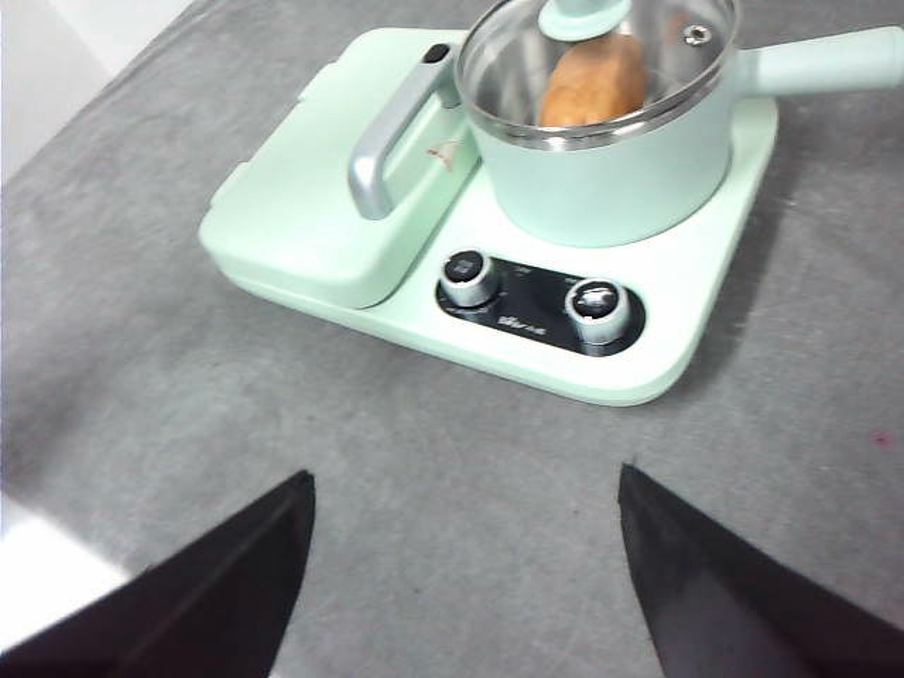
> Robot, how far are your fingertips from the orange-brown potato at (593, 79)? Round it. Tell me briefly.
Straight-line range from the fingertips to the orange-brown potato at (593, 79): 12 inches.
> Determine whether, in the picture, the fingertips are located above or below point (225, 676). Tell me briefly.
In the picture, the fingertips are above point (225, 676).
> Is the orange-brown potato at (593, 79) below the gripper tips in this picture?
No.
